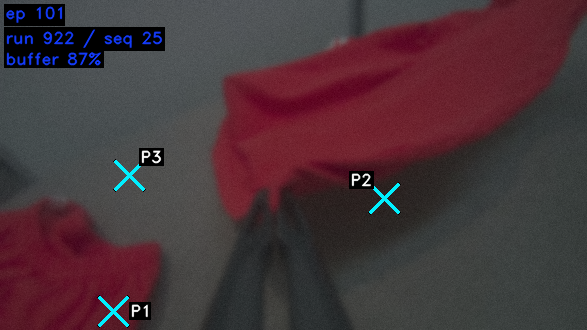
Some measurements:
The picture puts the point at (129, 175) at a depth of 0.29 m.
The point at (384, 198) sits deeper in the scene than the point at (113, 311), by 0.06 m.
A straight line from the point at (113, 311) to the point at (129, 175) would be 0.18 m long.
